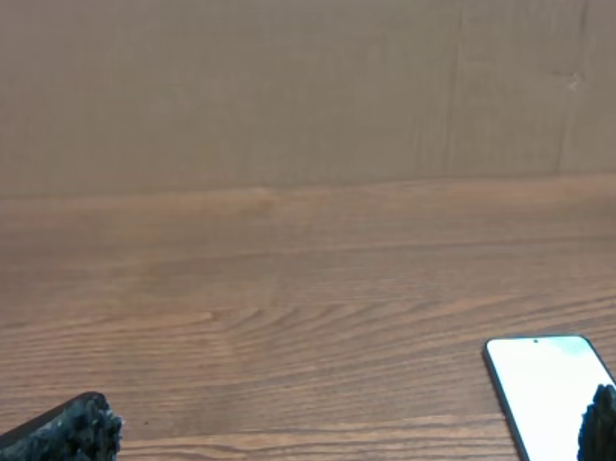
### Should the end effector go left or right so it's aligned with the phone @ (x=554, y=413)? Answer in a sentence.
With the gripper as reference, the phone @ (x=554, y=413) sits to the right.

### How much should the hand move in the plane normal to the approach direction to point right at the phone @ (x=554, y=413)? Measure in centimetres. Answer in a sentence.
In the gripper frame, pointing the fingers straight at the phone @ (x=554, y=413) calls for a shift of 12 centimetres to the right and 15 centimetres down.

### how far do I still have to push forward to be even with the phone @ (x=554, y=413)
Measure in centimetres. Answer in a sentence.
Along where the gripper points, the separation between its tips and the phone @ (x=554, y=413) is 15 centimetres.

